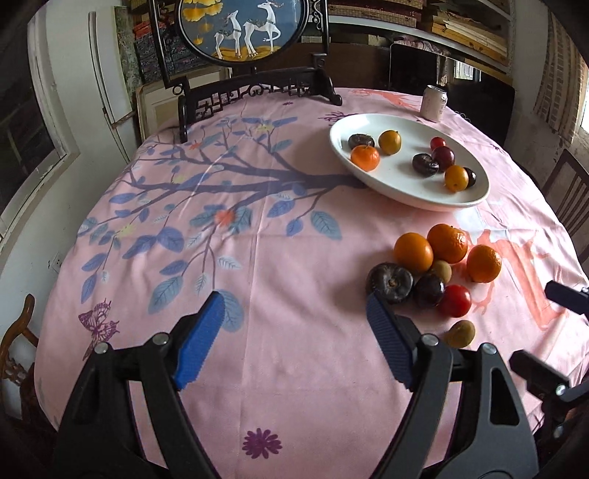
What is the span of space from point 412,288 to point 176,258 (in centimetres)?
22.5

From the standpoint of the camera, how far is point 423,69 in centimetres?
173.8

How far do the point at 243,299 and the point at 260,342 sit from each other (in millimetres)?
40

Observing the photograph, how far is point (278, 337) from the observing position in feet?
0.524

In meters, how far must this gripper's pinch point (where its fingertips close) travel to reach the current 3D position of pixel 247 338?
0.065

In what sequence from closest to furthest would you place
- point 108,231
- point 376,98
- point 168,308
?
point 168,308 → point 108,231 → point 376,98

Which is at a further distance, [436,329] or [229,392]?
[436,329]

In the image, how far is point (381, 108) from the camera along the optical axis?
1.564 ft

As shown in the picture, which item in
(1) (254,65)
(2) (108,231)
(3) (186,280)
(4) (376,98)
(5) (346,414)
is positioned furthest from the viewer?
(4) (376,98)

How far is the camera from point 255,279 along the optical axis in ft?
0.636

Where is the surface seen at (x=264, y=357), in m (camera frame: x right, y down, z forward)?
(-0.022, 0.092, 0.149)

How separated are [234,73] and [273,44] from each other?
2.608 ft

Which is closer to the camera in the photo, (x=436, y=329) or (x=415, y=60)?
(x=436, y=329)

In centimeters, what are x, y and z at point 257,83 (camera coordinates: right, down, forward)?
(-8.7, -35.3, 44.4)

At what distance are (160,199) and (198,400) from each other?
26.3 cm

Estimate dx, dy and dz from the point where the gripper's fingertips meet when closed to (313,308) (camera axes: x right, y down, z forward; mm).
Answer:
(16, 26, 44)

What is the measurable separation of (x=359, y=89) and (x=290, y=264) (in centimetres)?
65.4

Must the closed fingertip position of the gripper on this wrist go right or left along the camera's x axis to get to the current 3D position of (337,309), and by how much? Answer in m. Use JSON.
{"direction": "right", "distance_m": 0.035}

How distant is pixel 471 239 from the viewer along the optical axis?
0.210 m

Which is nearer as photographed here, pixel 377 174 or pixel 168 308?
pixel 168 308

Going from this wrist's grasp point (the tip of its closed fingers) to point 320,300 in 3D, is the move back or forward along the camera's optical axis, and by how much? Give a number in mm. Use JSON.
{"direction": "forward", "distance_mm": 49}

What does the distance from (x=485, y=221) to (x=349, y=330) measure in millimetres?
246

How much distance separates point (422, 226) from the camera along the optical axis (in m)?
0.227

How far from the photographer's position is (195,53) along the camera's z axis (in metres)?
0.327

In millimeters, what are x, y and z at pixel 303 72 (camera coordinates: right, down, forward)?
(23, -404, 463)

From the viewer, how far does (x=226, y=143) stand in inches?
14.56

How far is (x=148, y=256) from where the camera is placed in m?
0.213
